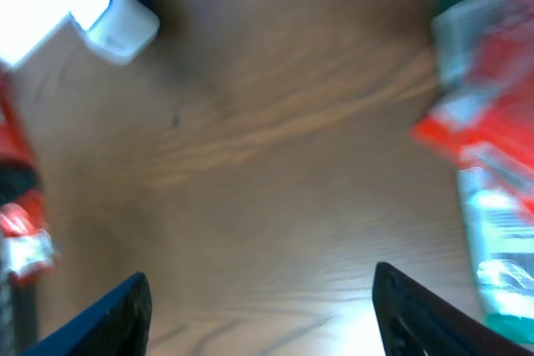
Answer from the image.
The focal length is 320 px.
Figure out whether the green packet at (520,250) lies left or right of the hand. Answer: I'm going with right.
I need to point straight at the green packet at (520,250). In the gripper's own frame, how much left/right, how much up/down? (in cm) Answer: Move the gripper 19.3 centimeters right and 7.3 centimeters down.
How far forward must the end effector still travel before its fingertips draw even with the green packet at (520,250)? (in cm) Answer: 11.7 centimeters ahead.
